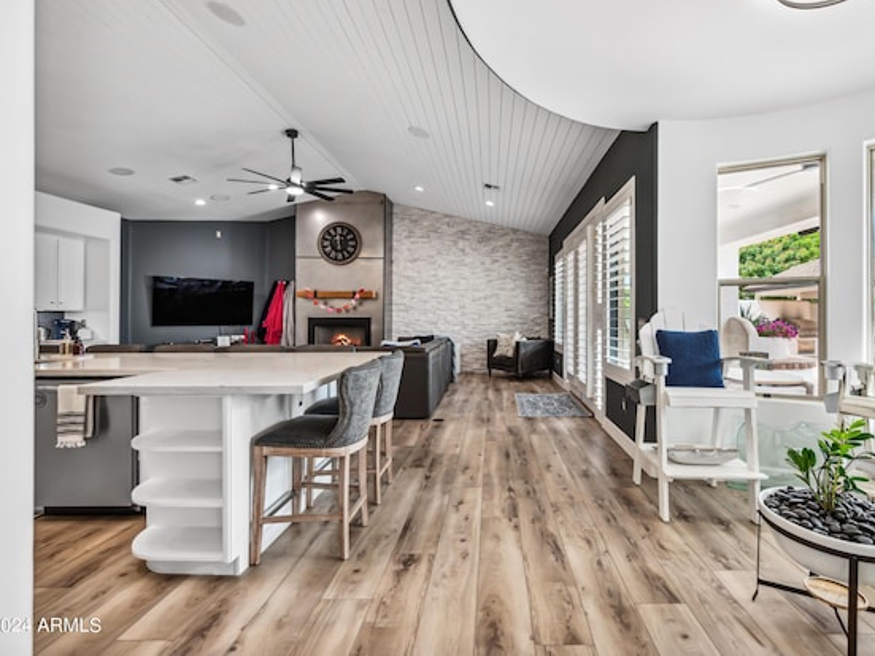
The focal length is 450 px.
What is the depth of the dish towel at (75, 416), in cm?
229.7
